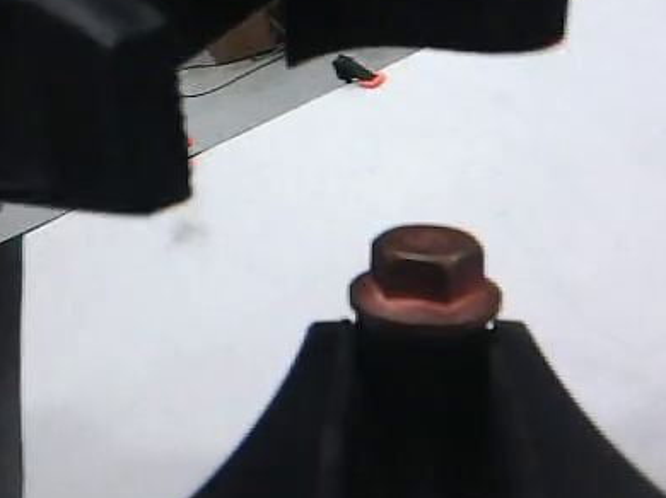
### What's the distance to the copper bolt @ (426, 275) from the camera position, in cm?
~10.2 cm

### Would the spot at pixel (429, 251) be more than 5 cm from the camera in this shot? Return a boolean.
True

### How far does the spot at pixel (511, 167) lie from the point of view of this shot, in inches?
~21.5 in

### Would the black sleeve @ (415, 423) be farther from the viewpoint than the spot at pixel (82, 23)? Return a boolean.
True

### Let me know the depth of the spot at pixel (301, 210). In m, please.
~0.593 m

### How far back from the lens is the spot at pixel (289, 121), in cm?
~68.7 cm

